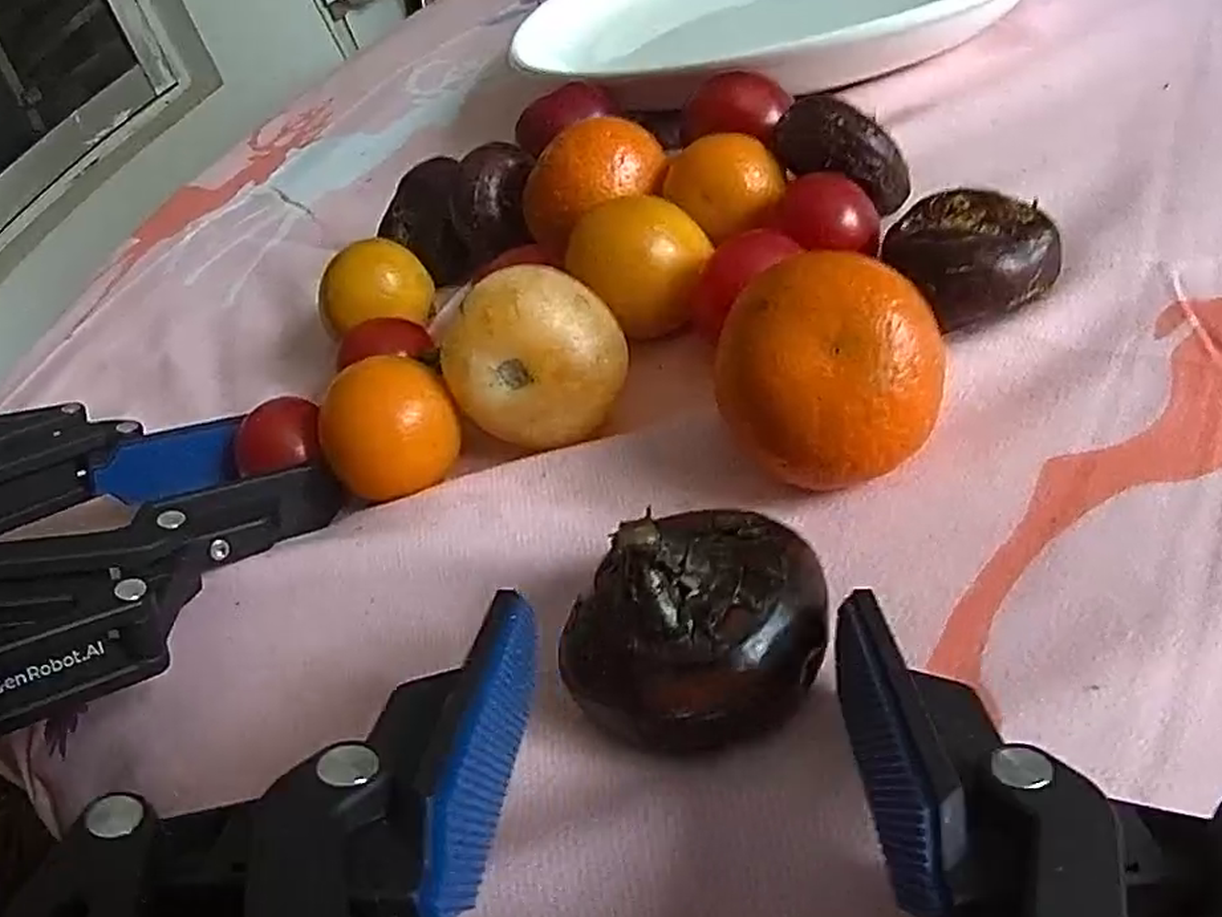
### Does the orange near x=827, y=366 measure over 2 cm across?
yes

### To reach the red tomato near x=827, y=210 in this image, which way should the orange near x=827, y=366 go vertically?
up

